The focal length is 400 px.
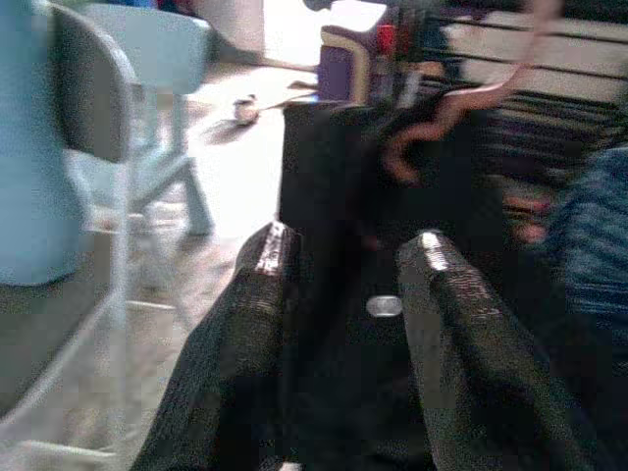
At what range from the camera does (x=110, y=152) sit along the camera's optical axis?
526mm

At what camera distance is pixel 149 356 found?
0.928 meters

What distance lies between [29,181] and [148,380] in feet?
1.828

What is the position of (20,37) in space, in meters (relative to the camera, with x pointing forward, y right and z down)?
(0.451, -0.332, -0.219)

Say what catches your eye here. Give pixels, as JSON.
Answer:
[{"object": "pink hook", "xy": [461, 98]}]

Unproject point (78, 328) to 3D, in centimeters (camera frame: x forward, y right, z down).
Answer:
(52.5, -31.2, 12.7)

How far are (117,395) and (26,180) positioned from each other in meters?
0.339

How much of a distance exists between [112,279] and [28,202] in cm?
15.5

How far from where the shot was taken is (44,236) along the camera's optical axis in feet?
1.716

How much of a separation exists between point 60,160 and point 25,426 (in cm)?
31.3

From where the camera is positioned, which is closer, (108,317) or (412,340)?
(412,340)

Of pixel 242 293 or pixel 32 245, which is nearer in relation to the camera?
pixel 242 293

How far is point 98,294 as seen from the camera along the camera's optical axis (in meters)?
0.570

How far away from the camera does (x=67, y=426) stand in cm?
81.2

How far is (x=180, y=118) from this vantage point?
3.559 feet

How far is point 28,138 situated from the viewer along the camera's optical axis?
0.482 meters

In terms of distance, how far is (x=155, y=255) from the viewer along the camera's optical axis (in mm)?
672

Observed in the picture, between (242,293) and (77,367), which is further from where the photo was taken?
(77,367)
